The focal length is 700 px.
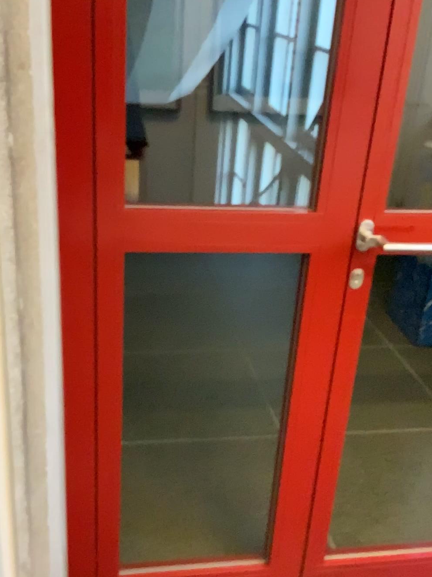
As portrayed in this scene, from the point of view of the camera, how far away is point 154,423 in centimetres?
265

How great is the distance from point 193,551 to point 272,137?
2794 millimetres

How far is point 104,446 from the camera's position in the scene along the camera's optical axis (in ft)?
5.55

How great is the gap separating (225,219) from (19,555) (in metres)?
0.93

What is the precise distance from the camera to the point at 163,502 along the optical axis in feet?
7.39

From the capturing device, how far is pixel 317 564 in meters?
1.91

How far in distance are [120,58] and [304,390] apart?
2.78 feet

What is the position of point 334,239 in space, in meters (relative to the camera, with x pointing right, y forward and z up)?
(0.25, 1.51, 0.10)

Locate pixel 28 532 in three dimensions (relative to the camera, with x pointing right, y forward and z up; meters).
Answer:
(-0.44, 1.63, -0.57)

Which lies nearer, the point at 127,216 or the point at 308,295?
the point at 127,216

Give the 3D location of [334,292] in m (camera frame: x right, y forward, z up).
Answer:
(0.27, 1.59, -0.01)

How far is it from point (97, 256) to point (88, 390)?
33 centimetres

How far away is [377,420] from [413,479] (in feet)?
1.26

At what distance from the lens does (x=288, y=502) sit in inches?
70.9

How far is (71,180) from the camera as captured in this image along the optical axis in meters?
1.37

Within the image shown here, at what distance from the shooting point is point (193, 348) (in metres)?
3.23

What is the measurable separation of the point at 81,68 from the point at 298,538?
128cm

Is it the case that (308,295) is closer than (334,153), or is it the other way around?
(334,153)

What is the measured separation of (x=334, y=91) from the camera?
141 cm

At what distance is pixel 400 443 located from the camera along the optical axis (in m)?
2.64
